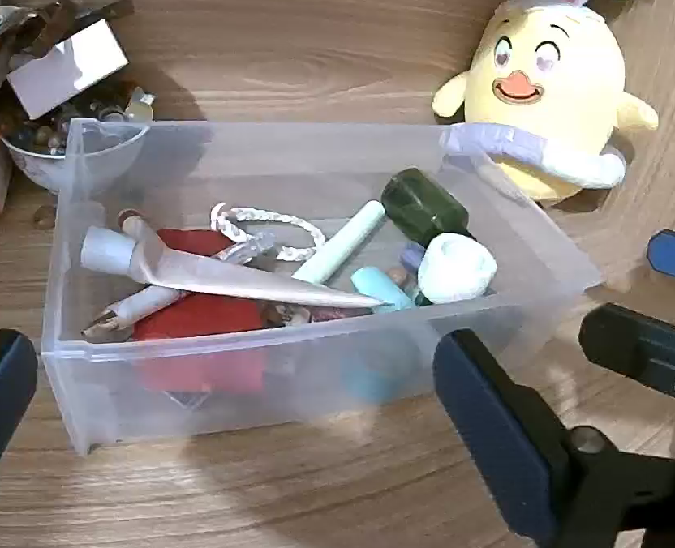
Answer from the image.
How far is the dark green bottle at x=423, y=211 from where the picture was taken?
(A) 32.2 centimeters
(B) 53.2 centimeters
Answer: A
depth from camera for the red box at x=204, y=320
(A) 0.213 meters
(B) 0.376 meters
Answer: A
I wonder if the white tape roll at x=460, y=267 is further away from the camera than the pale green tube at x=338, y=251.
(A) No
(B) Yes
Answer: A
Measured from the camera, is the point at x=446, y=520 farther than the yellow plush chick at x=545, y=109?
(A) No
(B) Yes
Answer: A
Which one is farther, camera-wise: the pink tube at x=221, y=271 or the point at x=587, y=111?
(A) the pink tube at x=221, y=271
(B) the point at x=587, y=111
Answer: B
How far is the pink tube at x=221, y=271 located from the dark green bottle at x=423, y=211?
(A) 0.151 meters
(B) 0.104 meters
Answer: A
